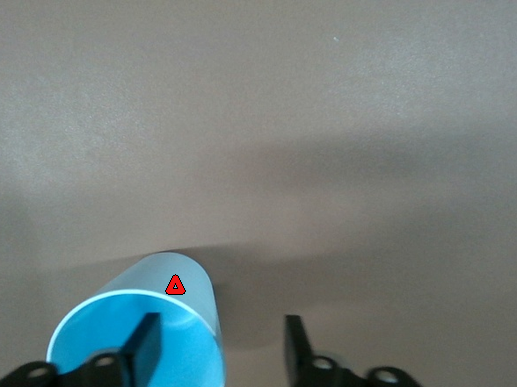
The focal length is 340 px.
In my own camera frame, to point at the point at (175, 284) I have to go up.
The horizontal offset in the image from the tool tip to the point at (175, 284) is two centimetres left.
